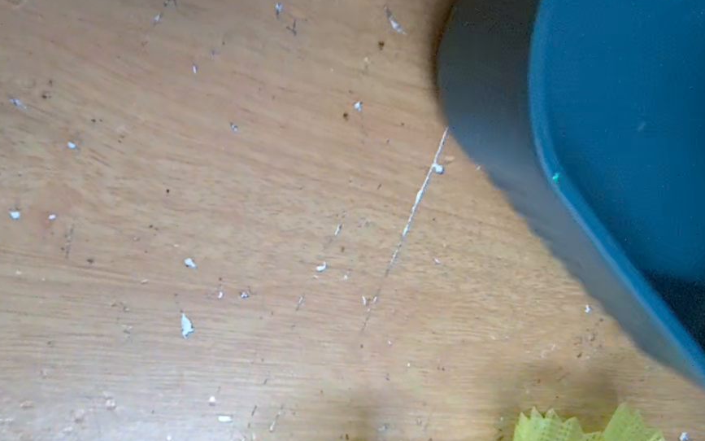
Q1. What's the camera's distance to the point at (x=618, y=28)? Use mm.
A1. 261 mm

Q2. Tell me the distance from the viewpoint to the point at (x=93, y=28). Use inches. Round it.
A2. 6 in

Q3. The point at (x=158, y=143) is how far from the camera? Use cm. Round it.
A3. 17 cm

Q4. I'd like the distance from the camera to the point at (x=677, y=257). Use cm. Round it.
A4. 30 cm

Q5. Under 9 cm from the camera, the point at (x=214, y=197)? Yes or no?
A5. No

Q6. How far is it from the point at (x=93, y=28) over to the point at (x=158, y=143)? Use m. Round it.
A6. 0.04 m

